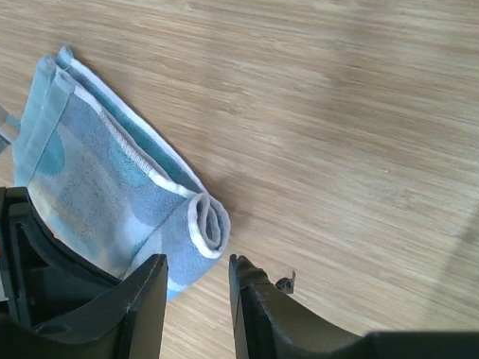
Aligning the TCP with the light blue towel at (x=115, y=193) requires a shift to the left.
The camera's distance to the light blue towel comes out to 27.7cm.
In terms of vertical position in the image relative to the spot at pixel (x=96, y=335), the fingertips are further up.
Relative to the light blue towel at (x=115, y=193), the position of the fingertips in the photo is lower.
